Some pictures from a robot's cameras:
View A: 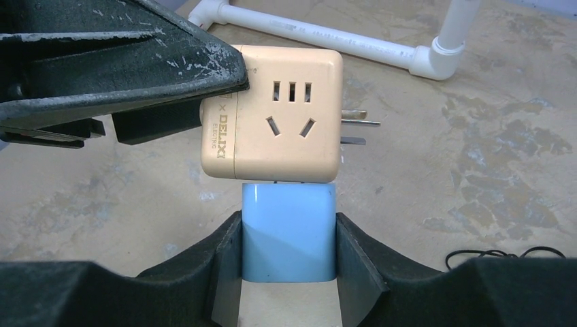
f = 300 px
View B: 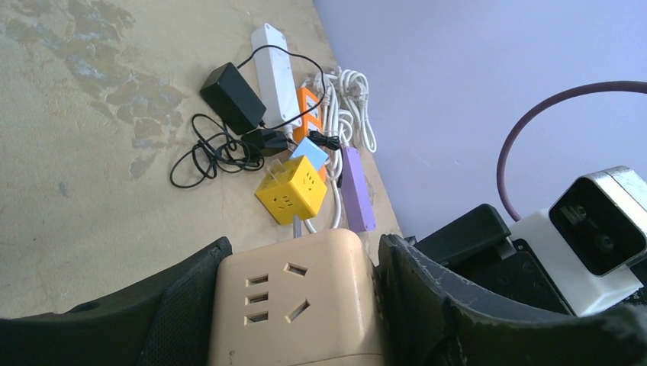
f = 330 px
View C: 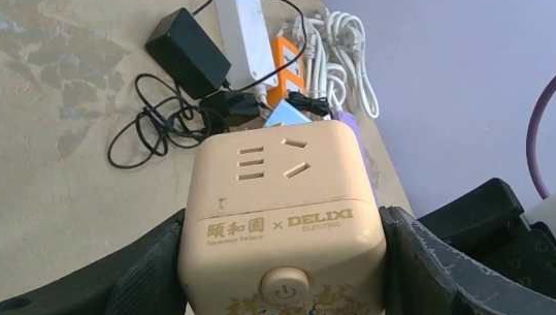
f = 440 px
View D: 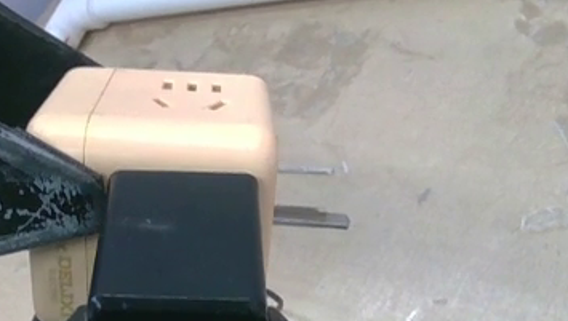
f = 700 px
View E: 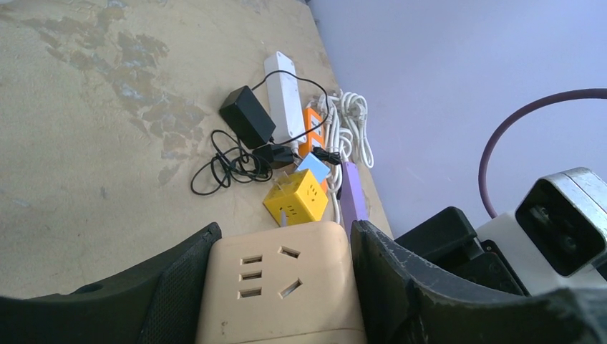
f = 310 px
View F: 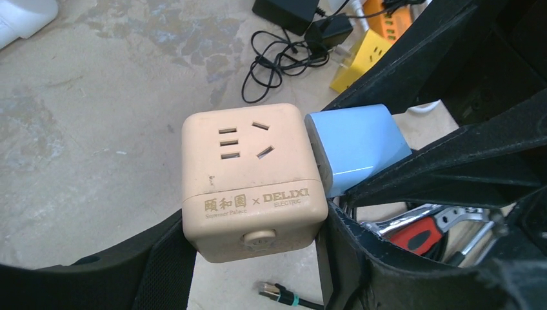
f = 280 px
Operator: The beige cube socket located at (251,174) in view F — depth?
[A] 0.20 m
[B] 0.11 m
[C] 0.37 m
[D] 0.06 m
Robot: B
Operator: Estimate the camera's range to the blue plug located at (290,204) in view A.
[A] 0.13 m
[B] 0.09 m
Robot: A
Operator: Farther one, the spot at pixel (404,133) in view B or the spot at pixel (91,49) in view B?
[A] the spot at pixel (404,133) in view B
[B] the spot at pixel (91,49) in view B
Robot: A
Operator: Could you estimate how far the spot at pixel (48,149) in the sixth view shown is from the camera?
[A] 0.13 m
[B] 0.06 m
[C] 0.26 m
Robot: C
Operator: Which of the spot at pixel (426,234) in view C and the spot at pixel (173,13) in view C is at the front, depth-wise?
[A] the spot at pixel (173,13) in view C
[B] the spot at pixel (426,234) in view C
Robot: B
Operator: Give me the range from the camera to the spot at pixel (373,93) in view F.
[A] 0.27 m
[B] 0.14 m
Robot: B
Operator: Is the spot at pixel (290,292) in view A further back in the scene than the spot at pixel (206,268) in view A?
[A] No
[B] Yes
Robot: B
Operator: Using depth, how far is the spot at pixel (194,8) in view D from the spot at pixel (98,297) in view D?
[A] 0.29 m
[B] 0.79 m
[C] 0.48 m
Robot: C
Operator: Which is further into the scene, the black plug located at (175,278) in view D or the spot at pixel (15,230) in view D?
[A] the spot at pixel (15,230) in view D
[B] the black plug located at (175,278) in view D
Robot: A
